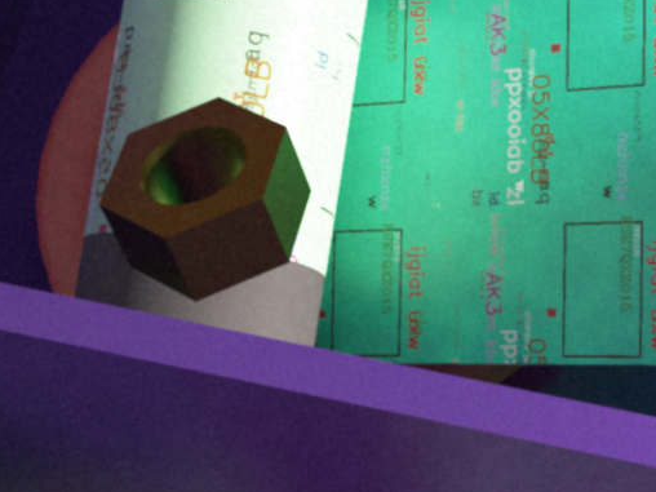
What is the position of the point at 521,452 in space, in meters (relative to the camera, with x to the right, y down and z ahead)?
(0.034, 0.036, 0.322)

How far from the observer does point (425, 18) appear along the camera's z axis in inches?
18.79

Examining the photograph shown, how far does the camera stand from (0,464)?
42.2 centimetres

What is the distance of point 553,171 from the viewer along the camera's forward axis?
45.5 centimetres

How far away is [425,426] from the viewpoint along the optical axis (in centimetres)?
32.3

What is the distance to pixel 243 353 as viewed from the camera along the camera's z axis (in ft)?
1.075

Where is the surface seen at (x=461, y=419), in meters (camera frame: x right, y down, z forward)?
(0.023, 0.030, 0.318)

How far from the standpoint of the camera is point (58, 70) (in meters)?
0.616

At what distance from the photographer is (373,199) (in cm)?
48.0

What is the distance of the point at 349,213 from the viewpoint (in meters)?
0.484

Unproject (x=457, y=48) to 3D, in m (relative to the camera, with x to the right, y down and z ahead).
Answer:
(0.033, -0.051, 0.472)

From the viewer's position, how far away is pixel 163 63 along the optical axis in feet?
1.432
